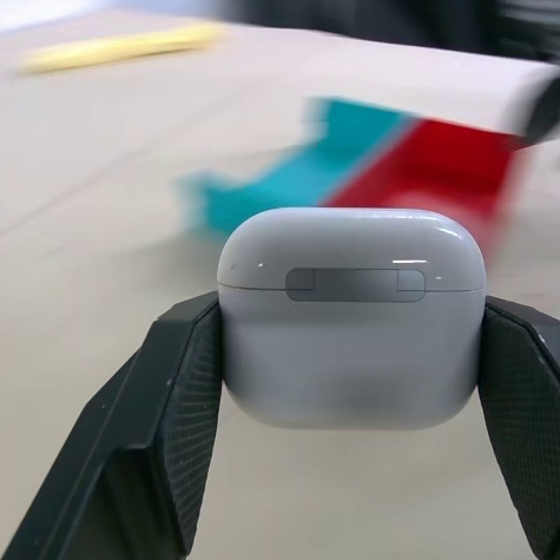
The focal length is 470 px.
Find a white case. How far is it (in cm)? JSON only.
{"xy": [349, 315], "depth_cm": 8.5}
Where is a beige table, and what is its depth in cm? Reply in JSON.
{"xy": [46, 252], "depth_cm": 25.5}
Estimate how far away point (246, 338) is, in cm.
8.7
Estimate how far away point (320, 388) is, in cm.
8.7
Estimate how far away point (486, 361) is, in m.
0.091
